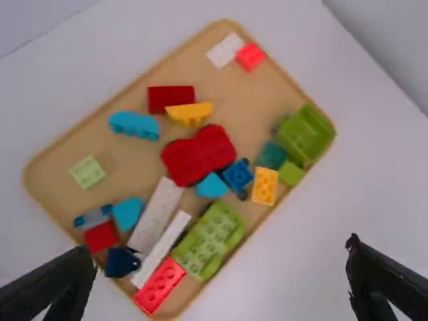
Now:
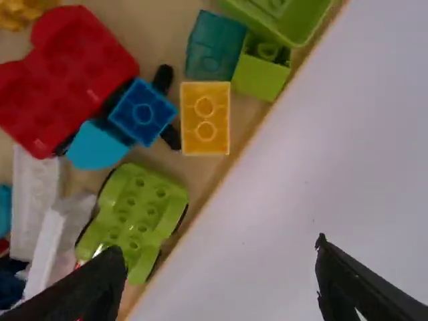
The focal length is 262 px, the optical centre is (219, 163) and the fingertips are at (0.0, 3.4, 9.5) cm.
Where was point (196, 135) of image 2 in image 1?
[258, 192]
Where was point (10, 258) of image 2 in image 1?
[126, 245]
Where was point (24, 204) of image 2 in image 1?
[150, 213]
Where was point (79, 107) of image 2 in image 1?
[208, 165]
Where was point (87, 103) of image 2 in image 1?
[213, 165]
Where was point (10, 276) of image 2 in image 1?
[131, 254]
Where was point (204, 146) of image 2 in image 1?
[261, 199]
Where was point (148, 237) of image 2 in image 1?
[219, 247]
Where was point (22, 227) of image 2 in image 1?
[144, 227]
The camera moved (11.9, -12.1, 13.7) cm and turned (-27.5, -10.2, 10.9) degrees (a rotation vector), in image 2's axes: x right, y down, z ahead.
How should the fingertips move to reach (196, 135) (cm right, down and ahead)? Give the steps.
In image 1: (258, 192)
Lens distortion: small
With the camera's turn undone = (258, 192) rotated by (27.5, 10.2, -10.9) degrees = (305, 46)
Parallax in x = 305 - 196 = 109 px
Pixels from centre = 305 - 219 = 86 px
Depth = (focal length * move right - pixels from centre * move ahead) / parallax = (262 * 11.9 - 86 * 13.7) / 109 = (3117.8 - 1178.2) / 109 = 1939.6 / 109 = 17.8 cm
Right of the camera = (x - centre x) * depth / focal length = (196 - 219) * 17.8 / 262 = -1.6 cm
Down from the camera = (y - centre y) * depth / focal length = (135 - 163) * 17.8 / 262 = -1.9 cm
Offset = (right, down, depth) - fingertips = (-1.6, -1.9, 17.8) - (0.0, 3.4, 9.5) = (-1.6, -5.3, 8.3) cm
Is that point where the fingertips would close? no
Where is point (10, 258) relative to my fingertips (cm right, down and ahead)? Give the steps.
In image 1: (126, 245)
Lens distortion: small
With the camera's turn undone = (126, 245) rotated by (27.5, 10.2, -10.9) degrees = (183, 127)
Parallax in x = 183 - 10 = 173 px
Pixels from centre = 183 - 219 = -36 px
Depth = (focal length * move right - pixels from centre * move ahead) / parallax = (262 * 11.9 - (-36) * 13.7) / 173 = (3117.8 - (-493.2)) / 173 = 3611 / 173 = 20.9 cm
Right of the camera ~ -16.9 cm
Down from the camera ~ 7.7 cm
Offset = (right, down, depth) - fingertips = (-16.9, 7.7, 20.9) - (0.0, 3.4, 9.5) = (-16.9, 4.3, 11.4) cm
Is that point where the fingertips would close? no
